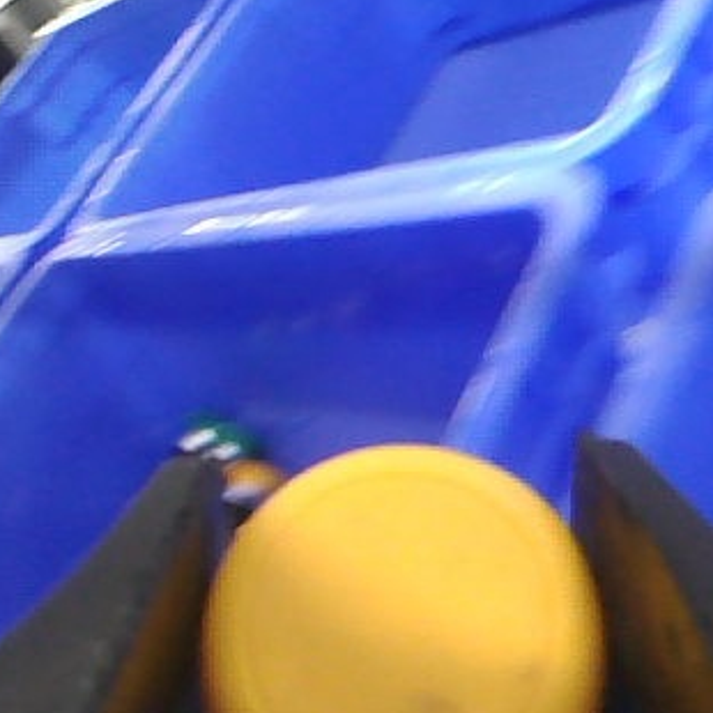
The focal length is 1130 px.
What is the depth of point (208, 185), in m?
0.73
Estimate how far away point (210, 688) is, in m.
0.09
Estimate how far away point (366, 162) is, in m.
0.82
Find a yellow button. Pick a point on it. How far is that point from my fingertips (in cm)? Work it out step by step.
Where the fingertips would meet: pixel (405, 535), depth ≈ 11.7 cm
Yellow button: pixel (408, 635), depth ≈ 9.6 cm
Forward = object depth - fingertip depth = 9.6 - 11.7 = -2.1 cm
Right of the fingertips ≈ 0.0 cm
Down from the fingertips ≈ 0.3 cm
Distance = sqrt(forward^2 + right^2 + down^2) = sqrt((-2.1)^2 + 0.0^2 + 0.3^2) = 2.1 cm
